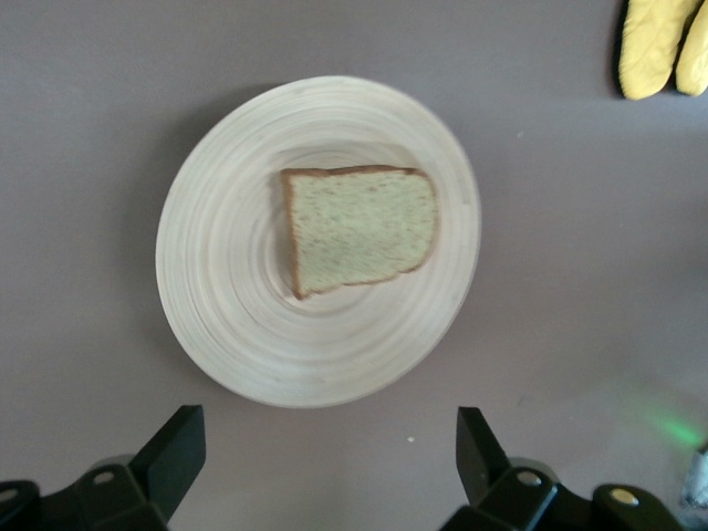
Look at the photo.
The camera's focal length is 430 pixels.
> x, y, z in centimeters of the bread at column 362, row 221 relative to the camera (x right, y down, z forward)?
[0.4, -4.4, 39.3]
